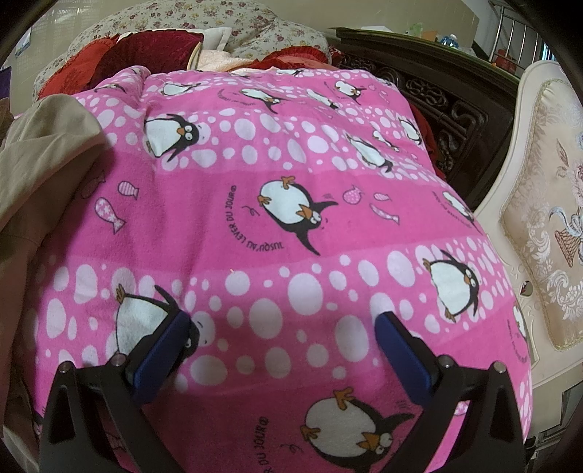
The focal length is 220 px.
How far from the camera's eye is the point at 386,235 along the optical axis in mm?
135

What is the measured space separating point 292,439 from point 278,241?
10.9cm

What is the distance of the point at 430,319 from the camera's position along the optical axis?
0.334 ft

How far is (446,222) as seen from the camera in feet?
0.494

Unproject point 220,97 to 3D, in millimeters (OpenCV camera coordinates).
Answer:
(-60, -148, 176)

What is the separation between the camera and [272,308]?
111mm

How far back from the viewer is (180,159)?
13.6cm

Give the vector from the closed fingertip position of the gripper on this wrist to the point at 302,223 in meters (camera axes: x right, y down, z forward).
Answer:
(0.012, -0.052, 0.010)

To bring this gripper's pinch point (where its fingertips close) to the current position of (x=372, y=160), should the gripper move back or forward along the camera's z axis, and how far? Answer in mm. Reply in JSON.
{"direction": "forward", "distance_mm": 56}

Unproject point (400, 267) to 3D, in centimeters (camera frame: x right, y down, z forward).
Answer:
(7.2, 1.2, 12.1)

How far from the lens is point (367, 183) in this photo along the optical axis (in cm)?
16.4

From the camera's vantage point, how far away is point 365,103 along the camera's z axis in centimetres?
29.8

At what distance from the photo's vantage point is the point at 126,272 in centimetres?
9.7

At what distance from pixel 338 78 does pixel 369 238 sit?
357 millimetres

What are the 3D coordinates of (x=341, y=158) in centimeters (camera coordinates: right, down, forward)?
(5.0, -7.6, 17.3)

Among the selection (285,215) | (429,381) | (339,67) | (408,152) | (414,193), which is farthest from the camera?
(339,67)

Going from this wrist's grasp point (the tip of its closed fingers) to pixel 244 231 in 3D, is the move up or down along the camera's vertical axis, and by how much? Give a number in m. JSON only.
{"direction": "up", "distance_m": 0.047}

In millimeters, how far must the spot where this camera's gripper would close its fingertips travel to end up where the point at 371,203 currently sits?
97

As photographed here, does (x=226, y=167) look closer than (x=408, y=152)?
Yes

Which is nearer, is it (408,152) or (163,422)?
(163,422)

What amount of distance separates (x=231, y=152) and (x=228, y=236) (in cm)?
6.5

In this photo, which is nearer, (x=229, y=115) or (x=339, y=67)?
(x=229, y=115)

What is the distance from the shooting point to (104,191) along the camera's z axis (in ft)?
0.320

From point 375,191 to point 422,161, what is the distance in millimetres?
229

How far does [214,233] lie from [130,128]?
10.2 cm

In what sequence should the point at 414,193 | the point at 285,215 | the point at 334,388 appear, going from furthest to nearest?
1. the point at 414,193
2. the point at 285,215
3. the point at 334,388

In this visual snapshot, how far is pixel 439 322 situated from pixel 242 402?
4.48 inches
